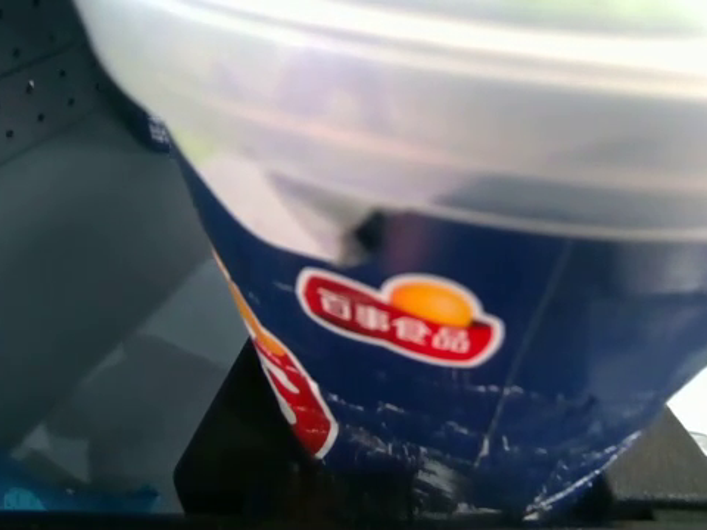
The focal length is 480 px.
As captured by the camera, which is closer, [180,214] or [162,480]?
[162,480]

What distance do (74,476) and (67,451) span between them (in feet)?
0.05

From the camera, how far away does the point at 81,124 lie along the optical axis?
386 mm

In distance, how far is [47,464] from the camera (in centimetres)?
24.9

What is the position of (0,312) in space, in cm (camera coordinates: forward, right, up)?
(28.9, -20.3, -2.8)

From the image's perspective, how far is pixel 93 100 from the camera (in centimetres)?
39.0

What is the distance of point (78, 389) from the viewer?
0.27 meters

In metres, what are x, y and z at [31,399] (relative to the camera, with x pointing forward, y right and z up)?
(0.265, -0.170, -0.072)

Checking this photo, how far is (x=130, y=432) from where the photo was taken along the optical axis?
0.26 meters

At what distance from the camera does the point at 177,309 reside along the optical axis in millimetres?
311

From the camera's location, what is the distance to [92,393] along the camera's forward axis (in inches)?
10.71

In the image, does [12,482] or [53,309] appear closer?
[12,482]

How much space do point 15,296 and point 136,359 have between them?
0.271 feet

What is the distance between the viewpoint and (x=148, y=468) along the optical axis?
0.26 metres

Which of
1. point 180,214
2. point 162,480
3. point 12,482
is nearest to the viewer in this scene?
point 12,482

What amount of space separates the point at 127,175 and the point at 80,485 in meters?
0.21

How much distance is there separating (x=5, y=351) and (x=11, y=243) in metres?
0.07

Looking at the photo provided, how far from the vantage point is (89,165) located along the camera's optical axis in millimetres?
363

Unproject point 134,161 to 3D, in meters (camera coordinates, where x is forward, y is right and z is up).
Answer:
(0.374, -0.163, 0.078)

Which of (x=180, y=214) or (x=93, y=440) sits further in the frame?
(x=180, y=214)

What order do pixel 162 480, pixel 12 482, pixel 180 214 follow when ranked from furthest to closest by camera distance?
pixel 180 214, pixel 162 480, pixel 12 482

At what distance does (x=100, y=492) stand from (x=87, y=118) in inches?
11.15

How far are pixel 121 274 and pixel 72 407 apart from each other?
0.09 metres
